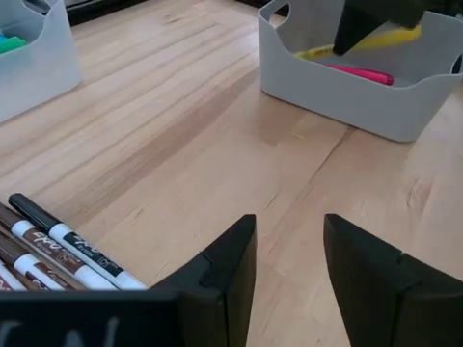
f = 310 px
To line up on the white bin located at (9, 82), the camera view shows the gripper should go up.
Counting only the direction the gripper points, the white bin located at (9, 82) is ahead of the jaw tips by 0.19 m.
Measured left/right from the fingertips, the white bin located at (9, 82) sits 0.24 m to the left.
